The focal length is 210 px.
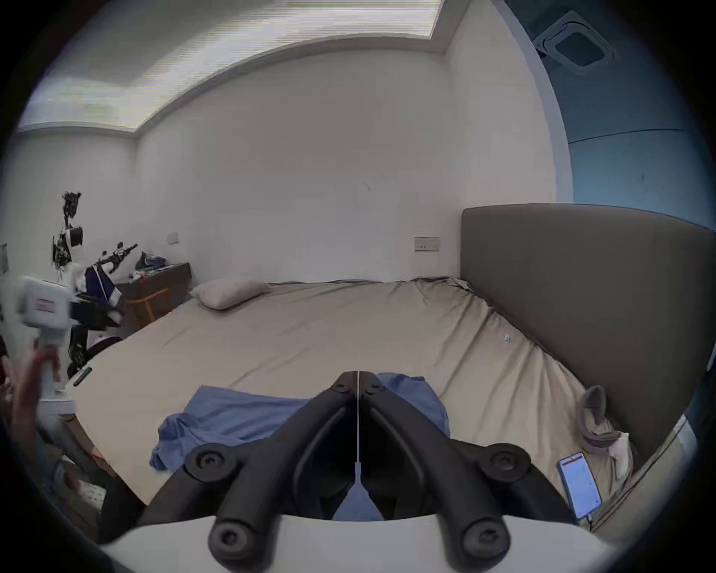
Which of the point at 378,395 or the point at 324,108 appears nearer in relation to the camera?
the point at 378,395

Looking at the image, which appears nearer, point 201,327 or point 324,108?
point 201,327

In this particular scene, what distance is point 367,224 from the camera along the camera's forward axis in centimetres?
137.0

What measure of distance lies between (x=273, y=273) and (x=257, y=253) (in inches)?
8.07

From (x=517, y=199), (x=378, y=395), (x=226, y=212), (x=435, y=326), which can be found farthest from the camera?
(x=226, y=212)

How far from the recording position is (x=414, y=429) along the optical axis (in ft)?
0.199

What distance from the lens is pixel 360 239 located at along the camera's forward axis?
140.5 cm

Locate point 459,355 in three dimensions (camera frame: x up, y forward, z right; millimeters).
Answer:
(-221, 611, 329)

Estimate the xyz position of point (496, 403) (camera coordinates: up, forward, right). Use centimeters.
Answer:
(-28.7, 40.1, 34.3)

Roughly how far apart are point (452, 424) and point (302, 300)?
3.258ft

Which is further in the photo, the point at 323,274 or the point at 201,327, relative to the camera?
the point at 323,274

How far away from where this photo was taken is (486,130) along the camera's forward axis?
102.1 cm

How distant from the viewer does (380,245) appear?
4.624ft

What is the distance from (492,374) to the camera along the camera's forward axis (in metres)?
0.500

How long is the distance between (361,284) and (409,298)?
38.6 cm

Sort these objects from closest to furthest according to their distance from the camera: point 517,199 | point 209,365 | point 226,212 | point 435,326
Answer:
point 209,365 → point 435,326 → point 517,199 → point 226,212

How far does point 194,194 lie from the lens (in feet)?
4.391

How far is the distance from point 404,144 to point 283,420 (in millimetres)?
1546

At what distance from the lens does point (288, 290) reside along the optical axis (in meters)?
1.371

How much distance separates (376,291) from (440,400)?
849 millimetres

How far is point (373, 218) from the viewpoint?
1.356 meters

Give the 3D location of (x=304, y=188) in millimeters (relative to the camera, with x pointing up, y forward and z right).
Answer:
(668, 1314, -362)

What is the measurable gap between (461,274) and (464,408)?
110.2 centimetres
